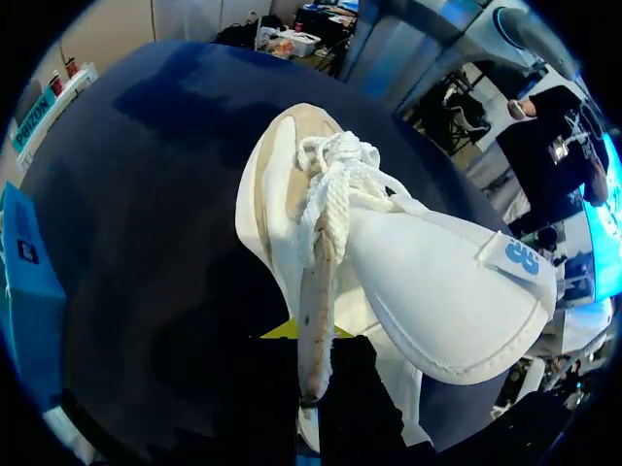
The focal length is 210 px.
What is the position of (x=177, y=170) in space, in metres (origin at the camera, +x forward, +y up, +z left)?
(0.231, 0.093, 0.182)

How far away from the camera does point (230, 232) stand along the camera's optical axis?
0.228 meters

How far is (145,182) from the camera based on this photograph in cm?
21.5

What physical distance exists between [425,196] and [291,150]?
29.3 cm

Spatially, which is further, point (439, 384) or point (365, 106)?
point (365, 106)

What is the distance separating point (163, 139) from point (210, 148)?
9.3 centimetres

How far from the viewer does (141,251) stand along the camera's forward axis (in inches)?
7.63

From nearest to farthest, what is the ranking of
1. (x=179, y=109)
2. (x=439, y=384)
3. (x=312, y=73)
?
(x=439, y=384)
(x=179, y=109)
(x=312, y=73)

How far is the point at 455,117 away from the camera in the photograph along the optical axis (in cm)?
130.7

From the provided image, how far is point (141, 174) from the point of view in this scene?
216 mm

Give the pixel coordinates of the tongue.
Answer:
(438,282)

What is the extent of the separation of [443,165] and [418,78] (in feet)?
1.344

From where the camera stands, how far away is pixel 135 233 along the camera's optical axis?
19.6cm

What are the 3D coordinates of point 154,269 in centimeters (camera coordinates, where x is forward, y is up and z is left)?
(19.4, -3.8, 18.6)

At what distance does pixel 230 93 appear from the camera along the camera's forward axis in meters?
0.286

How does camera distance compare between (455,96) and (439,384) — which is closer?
(439,384)

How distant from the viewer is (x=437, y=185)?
0.335 meters

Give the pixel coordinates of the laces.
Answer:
[336, 171]

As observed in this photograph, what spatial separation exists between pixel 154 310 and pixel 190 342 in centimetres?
5.9
